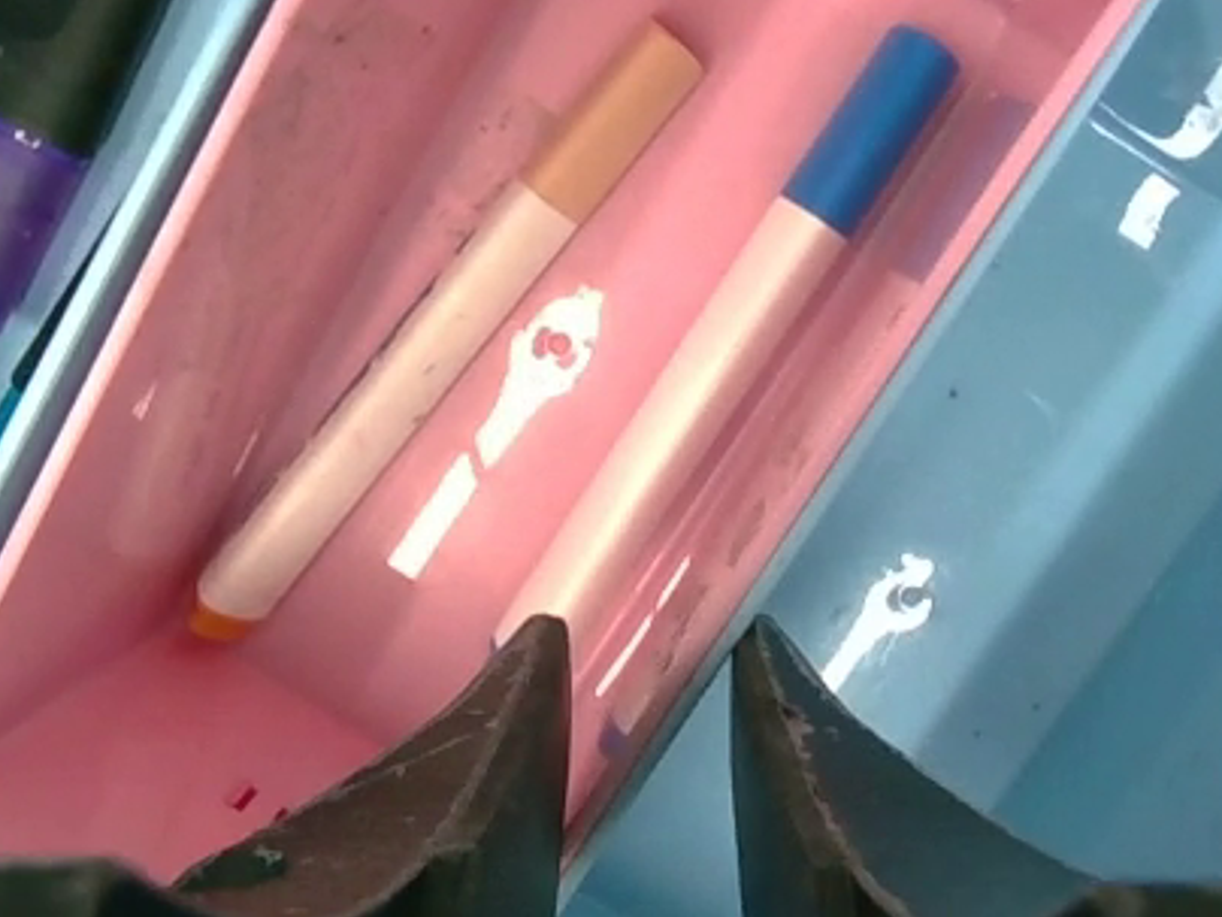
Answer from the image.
Does the white pen located at (651, 77) measure less than 0.88 inches from side to side? Yes or no?
=> Yes
Measure the white pen located at (651, 77) for me, longest side.
=> 4.8 inches
Estimate the real-world distance between the purple-black marker located at (37, 46) and the white pen located at (651, 77).
=> 3.5 inches
